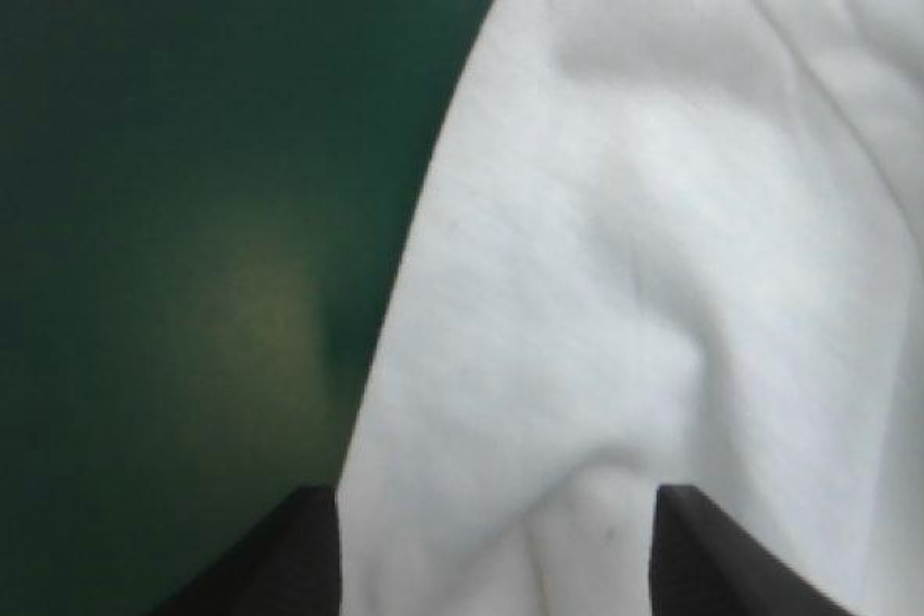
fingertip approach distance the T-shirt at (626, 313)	2.6 cm
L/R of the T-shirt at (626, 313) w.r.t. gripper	Right
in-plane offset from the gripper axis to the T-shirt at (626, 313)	Right by 2.2 cm, up by 2.8 cm
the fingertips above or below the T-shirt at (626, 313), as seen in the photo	Below
